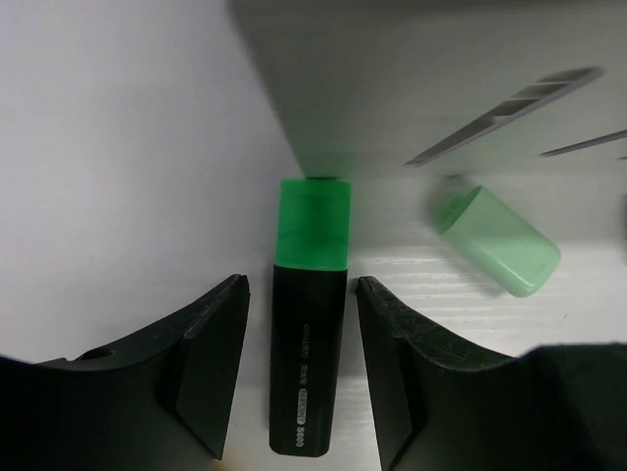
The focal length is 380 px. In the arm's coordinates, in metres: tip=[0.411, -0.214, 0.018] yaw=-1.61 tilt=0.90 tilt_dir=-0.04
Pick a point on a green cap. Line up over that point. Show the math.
Green cap: pixel (314, 213)
Where the gripper would land: (301, 282)
Error right in the picture ≈ 0.006 m
Error up in the picture ≈ 0.025 m
Picture right, in the arm's axes = (cos(yaw), sin(yaw)) = (cos(-1.61), sin(-1.61)) = (-0.039, -0.999)
Picture up, in the arm's axes = (-sin(yaw), cos(yaw)) = (0.999, -0.039)
Move = error right × picture right + error up × picture up = 0.006 × (-0.039, -0.999) + 0.025 × (0.999, -0.039) = (0.025, -0.007) m
New position = tip + move = (0.411, -0.214) + (0.025, -0.007) = (0.436, -0.221) m
Distance to move = √(0.025² + (-0.007)²) = 0.026 m
Lined up before the move (within 0.02 m)? 0.026 ≥ 0.02, so no
